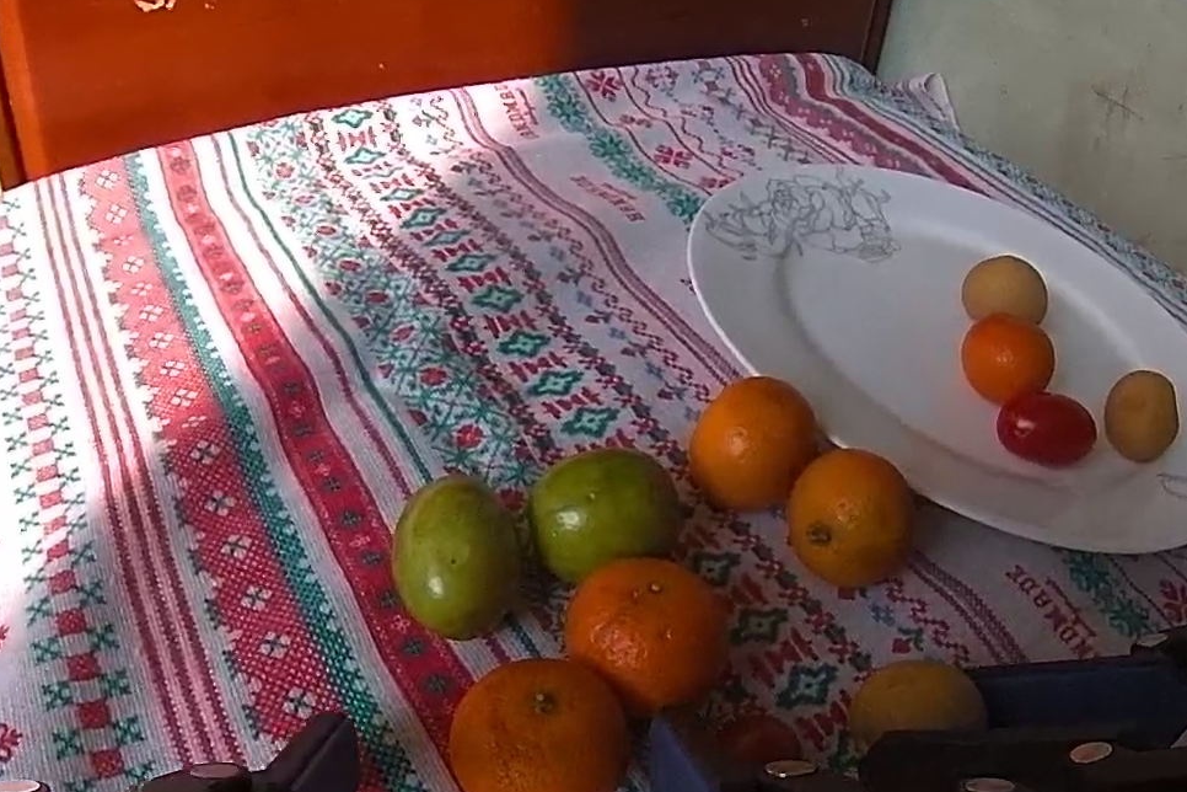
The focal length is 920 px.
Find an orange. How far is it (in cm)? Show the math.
Position in the image: (538, 749)
Endpoints: (449, 744), (629, 744)
Span in the image = 629 - 449 = 180 px
Physical span ≈ 3.2 cm
Depth = focal length × physical span / span in the image = 920 × 3.2 / 180 = 16.4 cm
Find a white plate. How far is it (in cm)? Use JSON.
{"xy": [831, 278], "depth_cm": 29.4}
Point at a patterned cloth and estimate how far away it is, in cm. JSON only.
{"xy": [47, 488], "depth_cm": 21.3}
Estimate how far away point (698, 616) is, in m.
0.17
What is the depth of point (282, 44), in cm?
32.2
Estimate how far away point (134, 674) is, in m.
0.18
